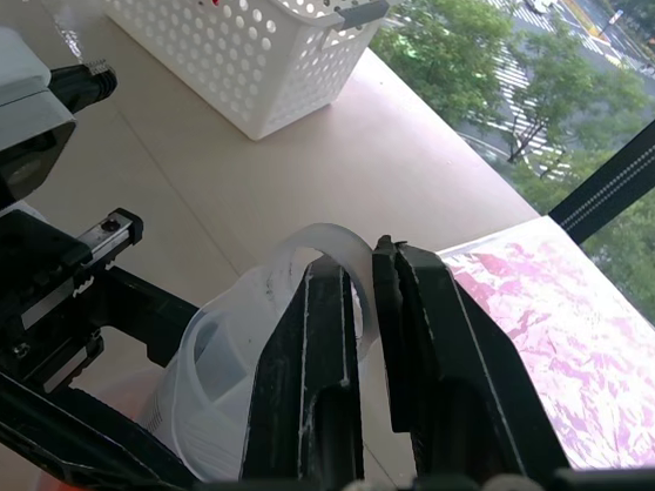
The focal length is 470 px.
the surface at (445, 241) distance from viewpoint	45cm
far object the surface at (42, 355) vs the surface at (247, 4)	The surface at (247, 4)
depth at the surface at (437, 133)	56cm
